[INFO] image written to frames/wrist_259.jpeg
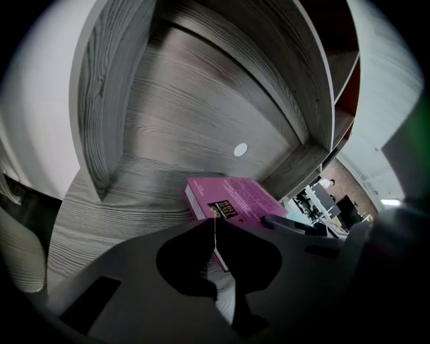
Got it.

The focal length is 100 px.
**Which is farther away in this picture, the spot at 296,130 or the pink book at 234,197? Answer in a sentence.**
The farther one is the spot at 296,130.

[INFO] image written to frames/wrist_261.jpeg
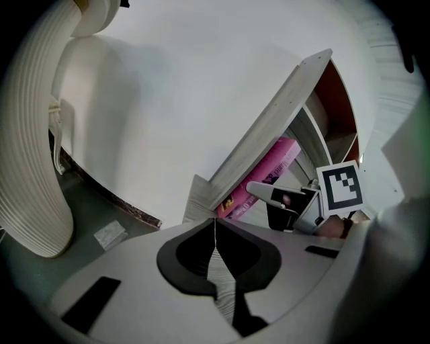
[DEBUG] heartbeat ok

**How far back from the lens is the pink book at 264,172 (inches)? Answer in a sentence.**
The camera is 7.3 inches from the pink book at 264,172.

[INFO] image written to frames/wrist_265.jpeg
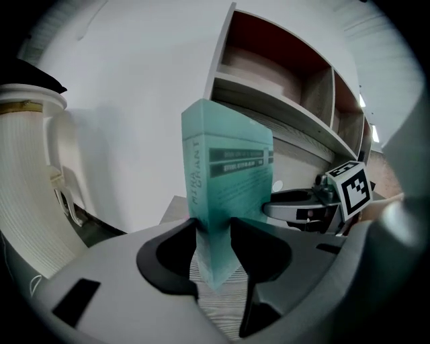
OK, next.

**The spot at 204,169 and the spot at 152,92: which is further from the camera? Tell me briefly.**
The spot at 152,92.

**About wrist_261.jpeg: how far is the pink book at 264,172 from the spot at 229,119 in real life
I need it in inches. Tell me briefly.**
Best guess: 7.7 inches.

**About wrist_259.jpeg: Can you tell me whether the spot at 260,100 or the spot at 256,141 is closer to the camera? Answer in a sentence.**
The spot at 260,100 is closer to the camera.

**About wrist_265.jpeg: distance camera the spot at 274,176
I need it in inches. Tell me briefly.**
Maybe 13.4 inches.

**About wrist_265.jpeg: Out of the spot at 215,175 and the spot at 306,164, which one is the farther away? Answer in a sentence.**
The farther one is the spot at 306,164.

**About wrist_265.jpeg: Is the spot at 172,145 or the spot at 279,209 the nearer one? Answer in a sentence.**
The spot at 279,209 is closest.

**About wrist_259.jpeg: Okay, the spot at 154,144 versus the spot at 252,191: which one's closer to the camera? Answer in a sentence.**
The spot at 154,144 sits closer.

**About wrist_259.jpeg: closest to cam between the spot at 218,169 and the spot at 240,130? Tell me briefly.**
the spot at 240,130

